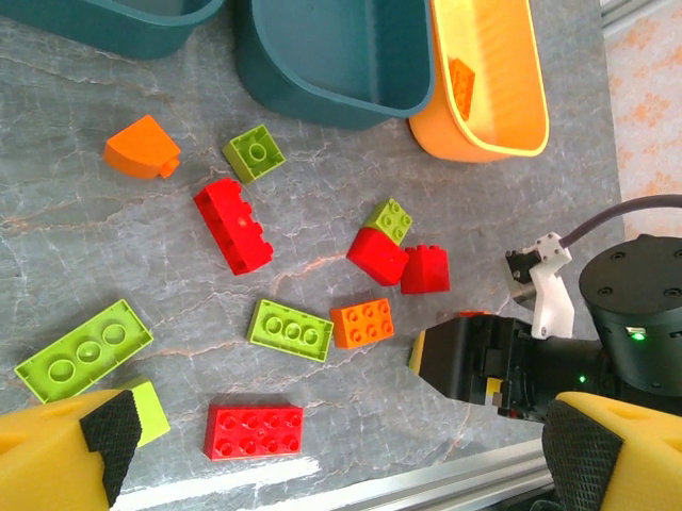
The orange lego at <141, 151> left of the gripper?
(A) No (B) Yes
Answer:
(B) Yes
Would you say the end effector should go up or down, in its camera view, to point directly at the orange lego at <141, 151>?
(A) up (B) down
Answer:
(A) up
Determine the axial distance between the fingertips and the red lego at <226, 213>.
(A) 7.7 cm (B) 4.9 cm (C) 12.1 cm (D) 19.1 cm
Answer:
(D) 19.1 cm
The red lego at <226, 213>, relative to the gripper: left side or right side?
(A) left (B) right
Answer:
(A) left
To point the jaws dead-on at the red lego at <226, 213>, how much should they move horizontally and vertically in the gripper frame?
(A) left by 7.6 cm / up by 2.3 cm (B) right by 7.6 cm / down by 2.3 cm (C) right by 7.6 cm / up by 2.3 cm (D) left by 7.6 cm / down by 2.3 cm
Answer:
(D) left by 7.6 cm / down by 2.3 cm
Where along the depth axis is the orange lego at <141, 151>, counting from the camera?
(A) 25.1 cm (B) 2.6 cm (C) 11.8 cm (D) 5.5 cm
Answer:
(A) 25.1 cm
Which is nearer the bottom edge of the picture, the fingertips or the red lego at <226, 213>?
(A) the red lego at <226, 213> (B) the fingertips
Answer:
(B) the fingertips
